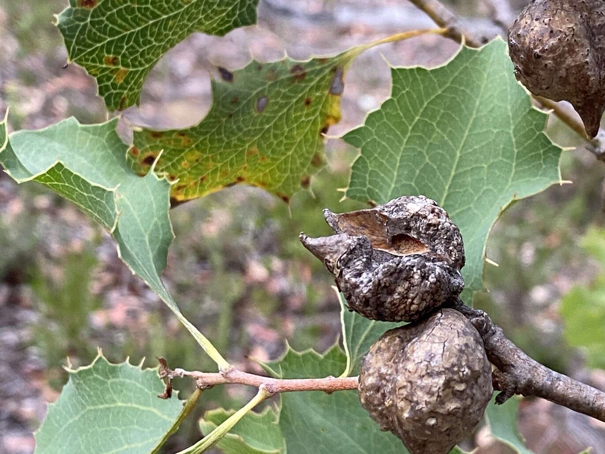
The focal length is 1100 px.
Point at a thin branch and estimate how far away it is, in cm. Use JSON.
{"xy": [256, 380], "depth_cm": 17.9}
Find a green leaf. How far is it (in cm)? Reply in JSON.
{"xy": [457, 144], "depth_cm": 21.3}
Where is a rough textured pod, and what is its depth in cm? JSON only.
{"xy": [426, 386], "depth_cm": 15.2}
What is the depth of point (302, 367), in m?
0.231
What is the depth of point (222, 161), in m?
0.233
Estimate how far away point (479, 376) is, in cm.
15.3
